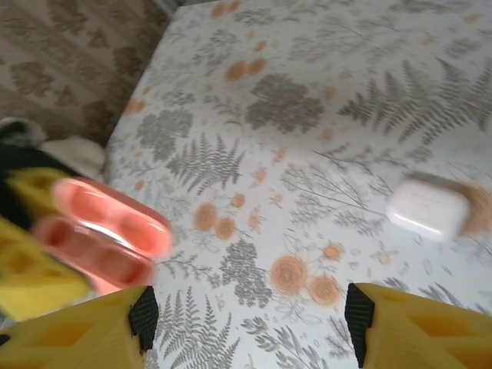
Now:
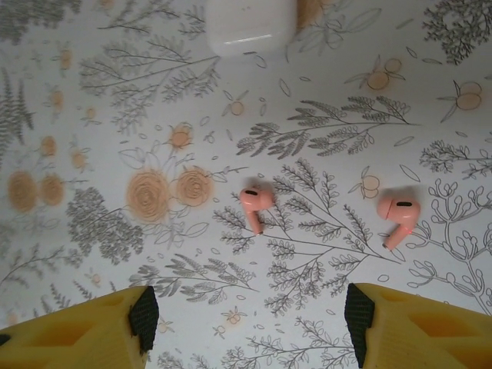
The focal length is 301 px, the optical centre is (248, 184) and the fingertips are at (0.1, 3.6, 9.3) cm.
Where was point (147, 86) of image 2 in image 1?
[326, 205]
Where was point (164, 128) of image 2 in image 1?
[324, 239]
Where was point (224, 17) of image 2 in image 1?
[407, 202]
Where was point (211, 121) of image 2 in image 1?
[360, 254]
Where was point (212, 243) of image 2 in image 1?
[317, 336]
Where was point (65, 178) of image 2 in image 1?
[238, 227]
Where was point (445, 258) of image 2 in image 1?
out of view
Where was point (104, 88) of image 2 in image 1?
[296, 188]
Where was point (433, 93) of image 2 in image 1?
out of view
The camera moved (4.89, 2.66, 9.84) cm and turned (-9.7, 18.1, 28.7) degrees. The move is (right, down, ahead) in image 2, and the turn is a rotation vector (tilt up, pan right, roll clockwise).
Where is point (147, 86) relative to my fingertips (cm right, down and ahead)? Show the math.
In image 1: (326, 205)
Lens distortion: small
Corrected for the turn = (326, 205) rotated by (9.7, -18.1, -28.7) degrees = (221, 140)
Shift in x = 221 - 147 = 74 px
Pixels from centre = 221 - 248 = -27 px
Depth = (focal length * move right - pixels from centre * move ahead) / shift = (301 * 4.89 - (-27) * 9.84) / 74 = (1471.89 - (-265.68)) / 74 = 1737.57 / 74 = 23.5 cm
Right of the camera = (x - centre x) * depth / focal length = (147 - 248) * 23.5 / 301 = -7.9 cm
Down from the camera = (y - centre y) * depth / focal length = (86 - 184) * 23.5 / 301 = -7.7 cm
Offset = (right, down, depth) - fingertips = (-7.9, -7.7, 23.5) - (0.1, 3.6, 9.3) = (-8.0, -11.3, 14.2) cm
Between the fingers? no
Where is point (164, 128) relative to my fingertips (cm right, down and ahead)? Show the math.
In image 1: (324, 239)
Lens distortion: small
Corrected for the turn = (324, 239) rotated by (9.7, -18.1, -28.7) degrees = (235, 170)
Shift in x = 235 - 164 = 71 px
Pixels from centre = 235 - 248 = -13 px
Depth = (focal length * move right - pixels from centre * move ahead) / shift = (301 * 4.89 - (-13) * 9.84) / 71 = (1471.89 - (-127.92)) / 71 = 1599.81 / 71 = 22.5 cm
Right of the camera = (x - centre x) * depth / focal length = (164 - 248) * 22.5 / 301 = -6.3 cm
Down from the camera = (y - centre y) * depth / focal length = (128 - 184) * 22.5 / 301 = -4.2 cm
Offset = (right, down, depth) - fingertips = (-6.3, -4.2, 22.5) - (0.1, 3.6, 9.3) = (-6.4, -7.8, 13.2) cm
Between the fingers? no
